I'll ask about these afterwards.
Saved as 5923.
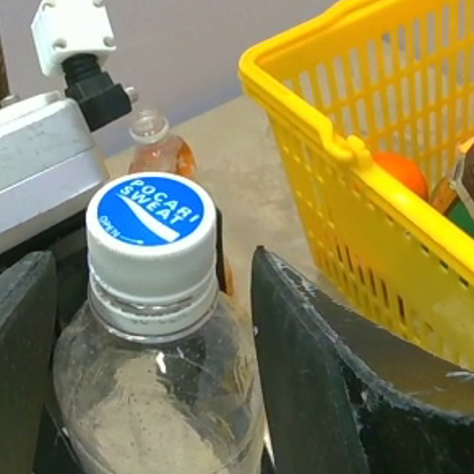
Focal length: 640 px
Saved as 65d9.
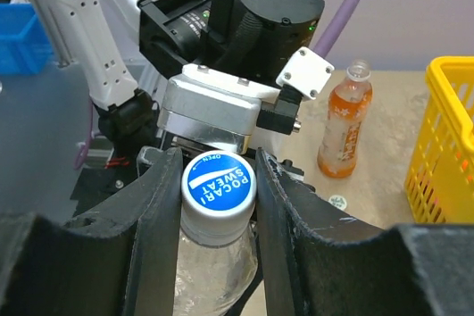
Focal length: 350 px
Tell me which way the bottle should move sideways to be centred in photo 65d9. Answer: left
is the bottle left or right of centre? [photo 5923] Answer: left
